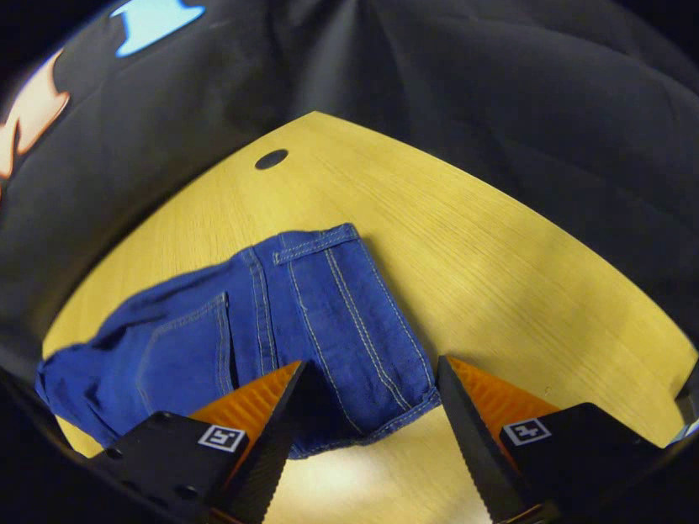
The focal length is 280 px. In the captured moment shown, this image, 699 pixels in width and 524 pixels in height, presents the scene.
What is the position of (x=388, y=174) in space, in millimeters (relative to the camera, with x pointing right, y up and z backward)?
(42, 110, -282)

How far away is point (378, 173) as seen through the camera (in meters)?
0.288

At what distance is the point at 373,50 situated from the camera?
18.87 inches

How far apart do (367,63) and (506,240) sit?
0.643m

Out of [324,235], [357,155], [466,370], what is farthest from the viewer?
[357,155]

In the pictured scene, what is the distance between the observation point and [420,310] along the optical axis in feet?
0.570

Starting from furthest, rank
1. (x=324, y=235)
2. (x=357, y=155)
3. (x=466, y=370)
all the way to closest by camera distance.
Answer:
(x=357, y=155), (x=324, y=235), (x=466, y=370)

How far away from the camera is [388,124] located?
2.272 feet

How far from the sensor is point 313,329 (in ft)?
0.514

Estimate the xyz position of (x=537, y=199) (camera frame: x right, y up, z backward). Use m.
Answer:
(0.477, 0.179, -0.547)

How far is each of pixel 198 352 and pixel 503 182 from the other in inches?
29.42

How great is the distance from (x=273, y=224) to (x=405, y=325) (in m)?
0.192

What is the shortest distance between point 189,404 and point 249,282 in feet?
0.385

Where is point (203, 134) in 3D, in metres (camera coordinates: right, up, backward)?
(-0.282, 0.265, -0.399)

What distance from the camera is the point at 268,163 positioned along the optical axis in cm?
38.5

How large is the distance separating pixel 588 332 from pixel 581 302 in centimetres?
2.7

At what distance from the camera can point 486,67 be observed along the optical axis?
1.280ft

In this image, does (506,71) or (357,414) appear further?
(506,71)

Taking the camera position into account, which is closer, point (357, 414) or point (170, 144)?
point (357, 414)

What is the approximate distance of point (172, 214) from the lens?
39.0 cm

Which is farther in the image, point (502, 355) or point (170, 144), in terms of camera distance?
point (170, 144)

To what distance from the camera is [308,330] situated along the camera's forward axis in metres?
0.157

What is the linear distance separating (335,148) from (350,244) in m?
0.242
